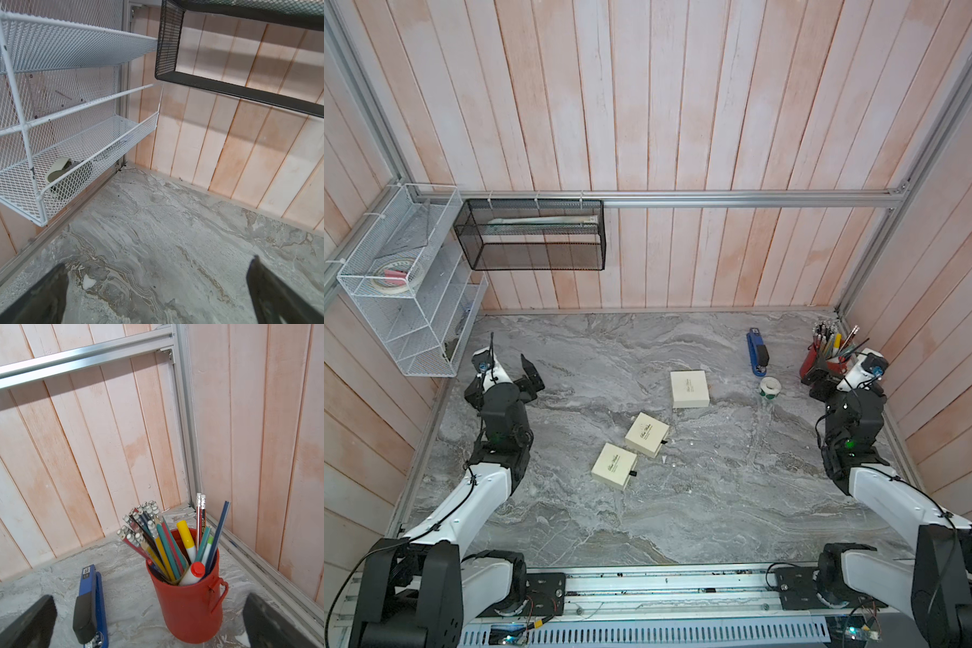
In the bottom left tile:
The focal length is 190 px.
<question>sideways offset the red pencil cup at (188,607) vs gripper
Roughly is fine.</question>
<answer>4 cm right, roughly.</answer>
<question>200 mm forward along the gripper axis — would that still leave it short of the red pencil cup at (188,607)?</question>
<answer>No</answer>
